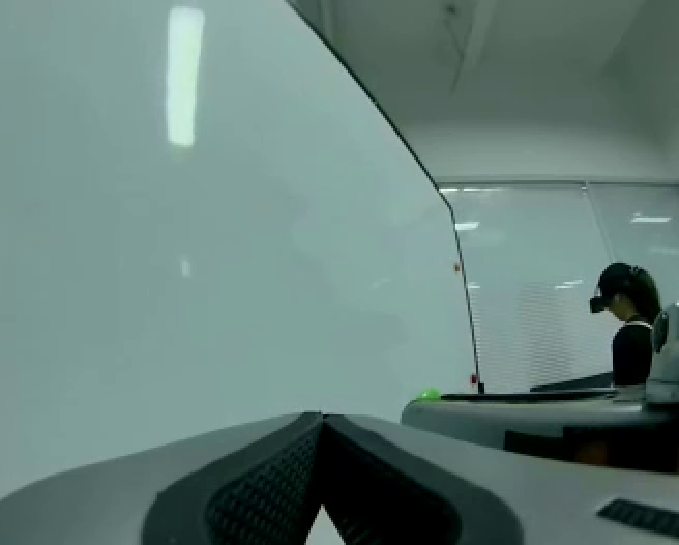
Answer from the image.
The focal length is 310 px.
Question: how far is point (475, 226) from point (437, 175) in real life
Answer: Around 0.45m.

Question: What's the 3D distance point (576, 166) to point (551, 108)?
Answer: Around 0.60m.

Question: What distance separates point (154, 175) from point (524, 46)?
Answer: Around 3.30m.

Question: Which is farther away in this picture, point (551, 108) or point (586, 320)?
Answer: Point (551, 108).

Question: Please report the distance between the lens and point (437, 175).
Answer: Around 2.11m.

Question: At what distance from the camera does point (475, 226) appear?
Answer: Around 2.02m.

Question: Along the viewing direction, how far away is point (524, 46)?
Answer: Around 2.18m.

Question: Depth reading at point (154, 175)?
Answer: Around 0.16m.

